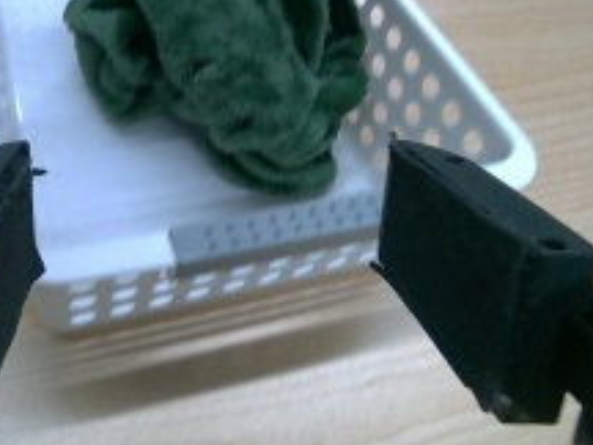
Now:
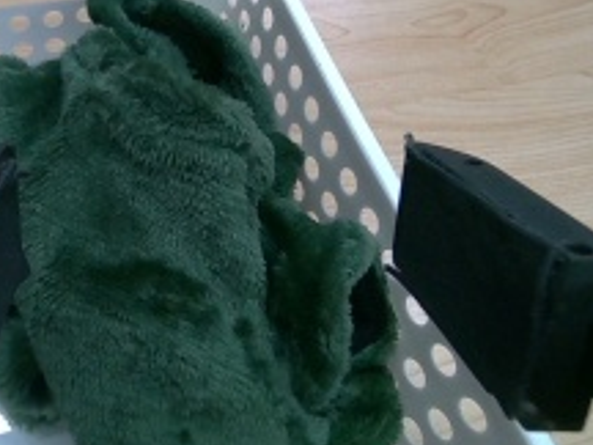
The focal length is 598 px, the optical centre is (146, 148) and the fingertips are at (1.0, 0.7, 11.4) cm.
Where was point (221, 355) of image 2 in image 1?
[249, 2]
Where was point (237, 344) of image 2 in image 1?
[259, 5]
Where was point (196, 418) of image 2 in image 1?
[235, 33]
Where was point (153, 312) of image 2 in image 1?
out of view
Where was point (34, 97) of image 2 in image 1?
out of view
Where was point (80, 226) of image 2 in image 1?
out of view
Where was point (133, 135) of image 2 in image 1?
out of view
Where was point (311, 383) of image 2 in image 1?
[305, 32]
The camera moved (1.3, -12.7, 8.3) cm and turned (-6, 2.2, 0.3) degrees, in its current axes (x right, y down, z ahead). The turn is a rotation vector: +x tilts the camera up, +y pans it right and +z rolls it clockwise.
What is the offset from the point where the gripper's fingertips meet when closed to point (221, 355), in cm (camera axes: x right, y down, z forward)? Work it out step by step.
Match in image 1: (249, 2)
Lens distortion: small
Corrected for the turn = (249, 2) rotated by (6, -2.2, -0.3) degrees = (227, -66)
Shift in y = -66 − 355 = -421 px
Pixels from centre = -66 − 148 = -214 px
Depth = (focal length × move down − pixels from centre × move ahead) / shift = (598 × (-12.7) − (-214) × 8.3) / (-421) = (-7594.6 − (-1776.2)) / (-421) = -5818.4 / (-421) = 13.8 cm
Right of the camera = (x − centre x) × depth / focal length = (221 − 146) × 13.8 / 598 = 1.7 cm
Down from the camera = (y − centre y) × depth / focal length = (355 − 148) × 13.8 / 598 = 4.8 cm
From the fingertips = (right, down, depth) − fingertips = (1.7, 4.8, 13.8) − (1.0, 0.7, 11.4) = (0.7, 4.1, 2.4) cm
Would closing now pinch that exact spot? no
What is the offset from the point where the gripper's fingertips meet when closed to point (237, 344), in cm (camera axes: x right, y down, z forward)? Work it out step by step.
Match in image 1: (259, 5)
Lens distortion: small
Corrected for the turn = (259, 5) rotated by (6, -2.2, -0.3) degrees = (238, -63)
Shift in y = -63 − 344 = -407 px
Pixels from centre = -63 − 148 = -211 px
Depth = (focal length × move down − pixels from centre × move ahead) / shift = (598 × (-12.7) − (-211) × 8.3) / (-407) = (-7594.6 − (-1751.3)) / (-407) = -5843.3 / (-407) = 14.4 cm
Right of the camera = (x − centre x) × depth / focal length = (237 − 146) × 14.4 / 598 = 2.2 cm
Down from the camera = (y − centre y) × depth / focal length = (344 − 148) × 14.4 / 598 = 4.7 cm
From the fingertips = (right, down, depth) − fingertips = (2.2, 4.7, 14.4) − (1.0, 0.7, 11.4) = (1.2, 4.0, 3.0) cm
Would closing now pinch that exact spot? no
